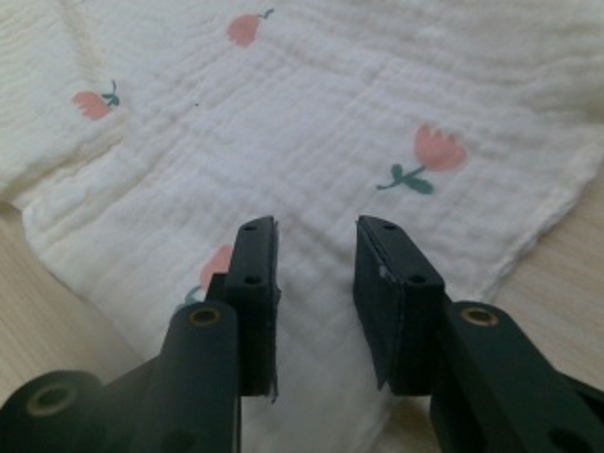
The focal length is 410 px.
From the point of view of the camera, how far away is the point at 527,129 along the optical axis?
120 mm

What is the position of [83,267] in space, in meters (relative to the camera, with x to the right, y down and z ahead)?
(-0.060, 0.011, 0.110)

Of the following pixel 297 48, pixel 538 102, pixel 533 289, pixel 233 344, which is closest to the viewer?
pixel 233 344

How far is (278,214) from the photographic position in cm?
11.0

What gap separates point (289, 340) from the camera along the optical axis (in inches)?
3.58

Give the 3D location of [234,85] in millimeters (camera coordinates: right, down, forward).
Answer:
(-25, -53, 153)

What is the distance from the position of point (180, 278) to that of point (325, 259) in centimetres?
3.7

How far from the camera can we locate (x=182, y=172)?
0.420 feet

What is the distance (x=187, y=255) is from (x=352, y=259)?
4.3 centimetres

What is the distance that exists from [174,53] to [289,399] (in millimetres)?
145

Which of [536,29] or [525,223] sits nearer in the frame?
[525,223]

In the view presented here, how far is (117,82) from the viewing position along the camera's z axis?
0.164 metres

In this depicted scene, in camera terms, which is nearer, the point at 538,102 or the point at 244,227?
the point at 244,227

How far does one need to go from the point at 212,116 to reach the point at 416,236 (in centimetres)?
8.5

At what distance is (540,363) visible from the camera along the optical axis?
0.194ft

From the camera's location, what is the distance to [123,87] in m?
0.162

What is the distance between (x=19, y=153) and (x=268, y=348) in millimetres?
128

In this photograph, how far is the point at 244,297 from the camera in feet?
0.231

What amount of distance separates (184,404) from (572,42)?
16.0cm

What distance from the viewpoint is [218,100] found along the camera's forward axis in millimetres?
149

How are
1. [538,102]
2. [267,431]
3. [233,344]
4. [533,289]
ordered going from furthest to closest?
1. [538,102]
2. [533,289]
3. [267,431]
4. [233,344]

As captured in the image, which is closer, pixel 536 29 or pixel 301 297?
pixel 301 297

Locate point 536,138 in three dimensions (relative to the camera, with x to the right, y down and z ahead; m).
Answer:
(0.067, -0.025, 0.120)
